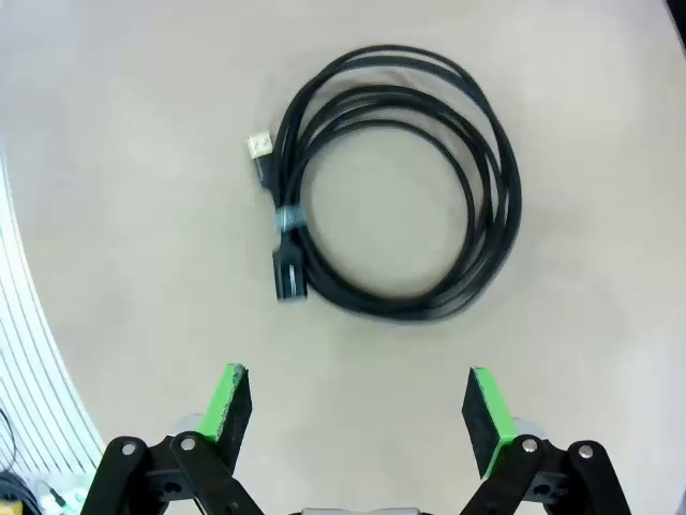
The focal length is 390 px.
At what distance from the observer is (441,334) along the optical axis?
0.248 m

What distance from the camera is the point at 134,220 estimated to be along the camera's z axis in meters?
0.229

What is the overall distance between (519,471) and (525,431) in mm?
18

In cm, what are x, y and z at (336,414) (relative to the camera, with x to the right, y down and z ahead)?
(-0.6, 10.3, 25.5)

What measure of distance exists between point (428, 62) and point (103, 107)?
21.8cm

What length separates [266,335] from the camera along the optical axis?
0.802 feet

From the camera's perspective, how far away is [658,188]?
9.26 inches

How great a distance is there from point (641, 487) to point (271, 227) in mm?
475

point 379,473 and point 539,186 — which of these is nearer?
point 539,186

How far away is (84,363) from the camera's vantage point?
24.5cm

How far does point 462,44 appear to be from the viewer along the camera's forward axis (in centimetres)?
21.5

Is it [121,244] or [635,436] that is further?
[635,436]

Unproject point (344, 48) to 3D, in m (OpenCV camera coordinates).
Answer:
(0.000, -0.134, 0.214)

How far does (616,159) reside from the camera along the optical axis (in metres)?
0.231

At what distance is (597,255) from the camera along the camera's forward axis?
0.795 ft

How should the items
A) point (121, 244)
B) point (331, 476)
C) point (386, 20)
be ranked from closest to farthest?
point (386, 20), point (121, 244), point (331, 476)

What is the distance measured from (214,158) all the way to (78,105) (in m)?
0.119

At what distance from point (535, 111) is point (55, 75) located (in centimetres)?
34.8

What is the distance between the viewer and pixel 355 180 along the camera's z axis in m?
0.229

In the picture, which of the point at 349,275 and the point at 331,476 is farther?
the point at 331,476

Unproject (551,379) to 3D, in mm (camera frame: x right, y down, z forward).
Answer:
(158, 86, 257)

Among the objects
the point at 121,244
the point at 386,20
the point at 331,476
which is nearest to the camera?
the point at 386,20

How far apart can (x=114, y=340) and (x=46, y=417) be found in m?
0.354
